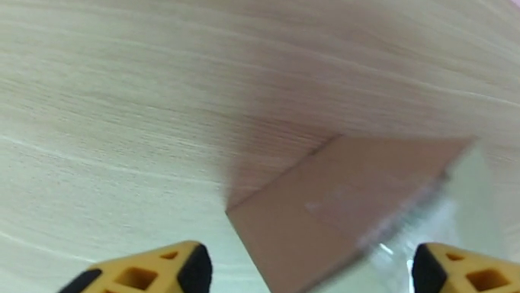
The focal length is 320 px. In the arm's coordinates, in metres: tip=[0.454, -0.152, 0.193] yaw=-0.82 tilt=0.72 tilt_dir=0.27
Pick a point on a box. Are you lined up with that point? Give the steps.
Box: pixel (313, 229)
Spot straight below the gripper: (228, 187)
Offset right in the picture ≈ 0.026 m
Offset up in the picture ≈ -0.008 m
Picture right, in the arm's axes = (cos(yaw), sin(yaw)) = (cos(-0.82), sin(-0.82)) = (0.682, -0.731)
Picture up, in the arm's axes = (-sin(yaw), cos(yaw)) = (0.731, 0.682)
Move = offset right × picture right + offset up × picture up = 0.026 × (0.682, -0.731) + (-0.008) × (0.731, 0.682) = (0.012, -0.024) m
New position = tip + move = (0.454, -0.152) + (0.012, -0.024) = (0.466, -0.176) m
Distance to move = √(0.012² + (-0.024)²) = 0.027 m
Lined up (within 0.02 m)? 0.027 ≥ 0.02, so no
